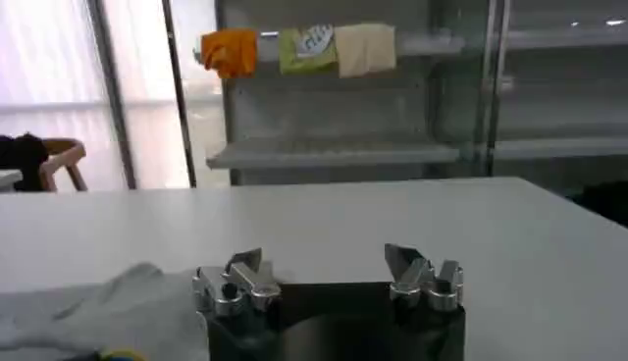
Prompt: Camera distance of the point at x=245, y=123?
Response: 59.2 in.

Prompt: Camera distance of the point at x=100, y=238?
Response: 17.3 in.

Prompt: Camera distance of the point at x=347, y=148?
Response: 48.5 in.

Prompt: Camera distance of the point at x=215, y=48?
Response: 41.7 in.

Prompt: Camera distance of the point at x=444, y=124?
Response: 53.0 in.

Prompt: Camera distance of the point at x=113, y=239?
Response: 17.1 in.

